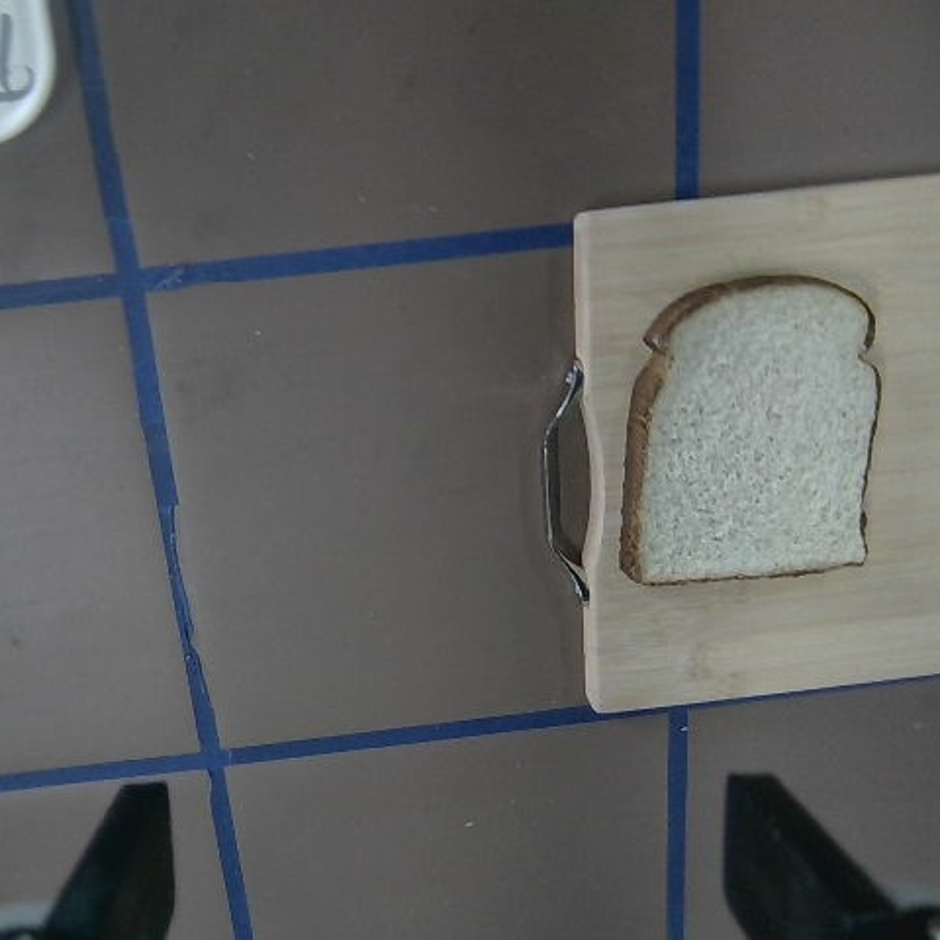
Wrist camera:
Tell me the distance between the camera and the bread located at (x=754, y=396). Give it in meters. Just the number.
0.384
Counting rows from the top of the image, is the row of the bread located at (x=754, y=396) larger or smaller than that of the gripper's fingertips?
smaller
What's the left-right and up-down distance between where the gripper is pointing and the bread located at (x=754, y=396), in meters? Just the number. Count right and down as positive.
0.148, -0.063
